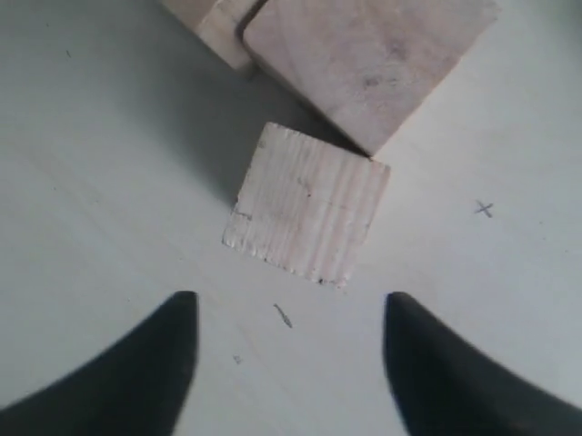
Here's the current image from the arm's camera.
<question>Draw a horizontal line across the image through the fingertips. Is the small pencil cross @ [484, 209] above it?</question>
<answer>yes</answer>
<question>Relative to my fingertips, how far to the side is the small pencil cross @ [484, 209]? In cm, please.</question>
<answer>8.6 cm right</answer>
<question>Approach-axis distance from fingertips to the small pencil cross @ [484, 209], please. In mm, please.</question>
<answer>approximately 86 mm</answer>
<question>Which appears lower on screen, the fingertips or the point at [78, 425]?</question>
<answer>the point at [78, 425]</answer>
